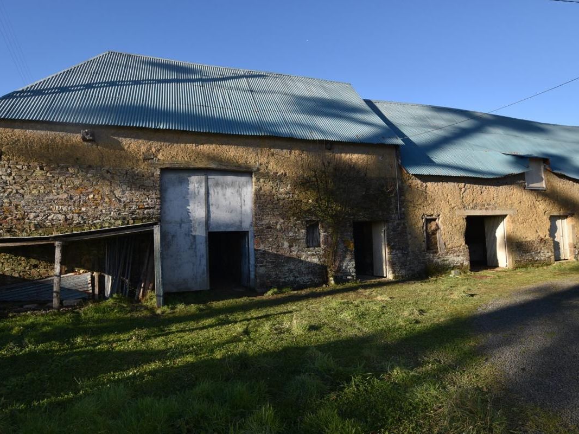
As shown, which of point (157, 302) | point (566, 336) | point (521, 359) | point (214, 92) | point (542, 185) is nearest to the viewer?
point (521, 359)

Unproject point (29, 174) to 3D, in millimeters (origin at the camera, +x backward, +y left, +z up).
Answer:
(-8652, 6713, 1086)

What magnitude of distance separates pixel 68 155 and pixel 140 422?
8348mm

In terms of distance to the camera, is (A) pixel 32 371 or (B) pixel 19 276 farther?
(B) pixel 19 276

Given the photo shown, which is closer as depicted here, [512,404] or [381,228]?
[512,404]

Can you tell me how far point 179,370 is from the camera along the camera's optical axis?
4.36 meters

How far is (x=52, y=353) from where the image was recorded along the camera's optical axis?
17.0ft

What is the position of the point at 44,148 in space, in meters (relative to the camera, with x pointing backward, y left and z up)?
(-8.82, 6.45, 1.80)

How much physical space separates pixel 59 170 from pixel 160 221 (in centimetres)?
286

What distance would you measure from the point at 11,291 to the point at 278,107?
31.6 ft

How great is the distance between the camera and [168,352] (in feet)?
16.7

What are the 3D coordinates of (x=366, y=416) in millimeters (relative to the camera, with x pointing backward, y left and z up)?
(-3225, -711, -1860)

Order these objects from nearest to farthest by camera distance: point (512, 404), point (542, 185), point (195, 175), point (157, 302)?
point (512, 404), point (157, 302), point (195, 175), point (542, 185)

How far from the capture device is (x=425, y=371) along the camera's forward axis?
4127 millimetres

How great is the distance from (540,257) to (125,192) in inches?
619

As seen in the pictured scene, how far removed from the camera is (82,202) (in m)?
8.98

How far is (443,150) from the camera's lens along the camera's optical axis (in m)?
14.3

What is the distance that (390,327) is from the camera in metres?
6.08

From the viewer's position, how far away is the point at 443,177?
513 inches

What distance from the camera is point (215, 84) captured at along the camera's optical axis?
12.7 metres

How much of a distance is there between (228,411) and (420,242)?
10.8 meters

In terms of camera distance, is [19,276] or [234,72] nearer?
[19,276]

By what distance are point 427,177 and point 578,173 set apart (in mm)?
8121
